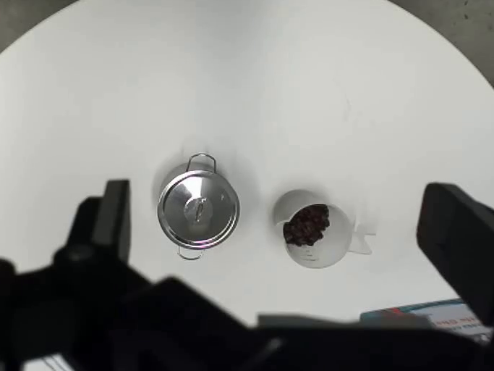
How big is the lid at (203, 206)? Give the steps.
Physical size ≈ 10.0 cm
Opposite edges: (162, 227), (234, 191)
Size in pixels = √((234 − 162)² + (227 − 191)²) = 80 px
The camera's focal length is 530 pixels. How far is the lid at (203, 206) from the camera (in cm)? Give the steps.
Distance from the camera = focal length × physical size / size in pixels = 530 × 10.0 / 80 = 66.2 cm
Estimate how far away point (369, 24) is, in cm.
69.2
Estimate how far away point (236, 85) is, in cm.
69.4
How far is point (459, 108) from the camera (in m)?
0.70
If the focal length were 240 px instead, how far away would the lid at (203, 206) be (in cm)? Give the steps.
Distance from the camera = focal length × physical size / size in pixels = 240 × 10.0 / 80 = 30.0 cm
